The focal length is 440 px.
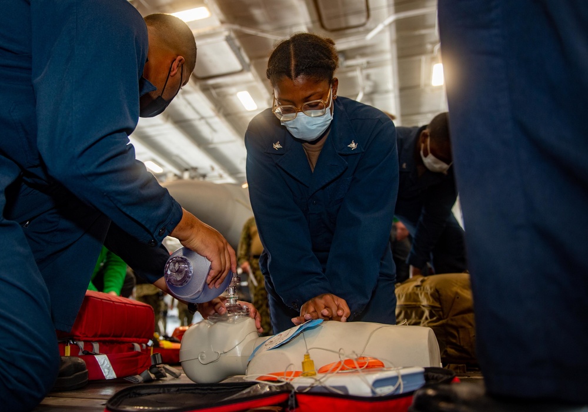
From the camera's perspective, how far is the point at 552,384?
0.49 metres

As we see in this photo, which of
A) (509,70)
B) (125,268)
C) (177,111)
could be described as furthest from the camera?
(177,111)

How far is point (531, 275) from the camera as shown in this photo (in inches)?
20.1

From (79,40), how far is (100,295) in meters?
1.30

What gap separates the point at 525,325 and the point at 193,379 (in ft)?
4.02

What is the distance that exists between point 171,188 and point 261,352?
3.39 m

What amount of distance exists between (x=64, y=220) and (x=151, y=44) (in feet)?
1.94

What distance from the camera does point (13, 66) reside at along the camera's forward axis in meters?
1.04

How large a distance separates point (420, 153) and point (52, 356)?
2024 millimetres

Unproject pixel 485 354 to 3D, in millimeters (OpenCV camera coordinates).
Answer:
(229, 177, 524)

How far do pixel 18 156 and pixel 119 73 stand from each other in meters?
0.35

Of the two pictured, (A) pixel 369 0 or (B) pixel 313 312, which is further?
(A) pixel 369 0

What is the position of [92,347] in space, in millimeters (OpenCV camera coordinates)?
(-820, 573, 1784)

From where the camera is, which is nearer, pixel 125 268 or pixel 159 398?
pixel 159 398

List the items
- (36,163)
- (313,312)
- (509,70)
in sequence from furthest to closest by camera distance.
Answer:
1. (313,312)
2. (36,163)
3. (509,70)

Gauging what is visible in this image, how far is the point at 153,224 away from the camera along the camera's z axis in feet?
3.40

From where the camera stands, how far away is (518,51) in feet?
1.80

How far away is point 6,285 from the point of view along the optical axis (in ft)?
3.22

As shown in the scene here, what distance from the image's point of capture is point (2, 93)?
103cm

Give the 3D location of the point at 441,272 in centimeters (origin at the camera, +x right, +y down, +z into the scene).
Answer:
(100, 45, 298)

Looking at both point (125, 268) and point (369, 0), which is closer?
point (125, 268)

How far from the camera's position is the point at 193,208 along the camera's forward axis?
166 inches

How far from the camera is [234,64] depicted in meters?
5.46
